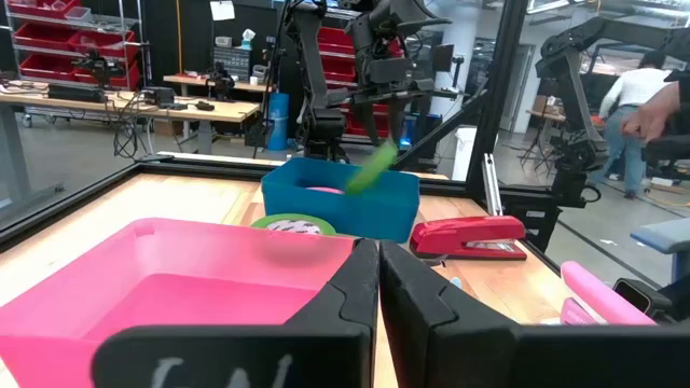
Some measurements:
Suppose the image is mirrored across its vertical midline. Is the stapler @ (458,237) then left or right of centre?
left
If you counted objects on each side of the photo's vertical midline, which side's count, right or left, would leave out the pink tray @ (176,273)?
right
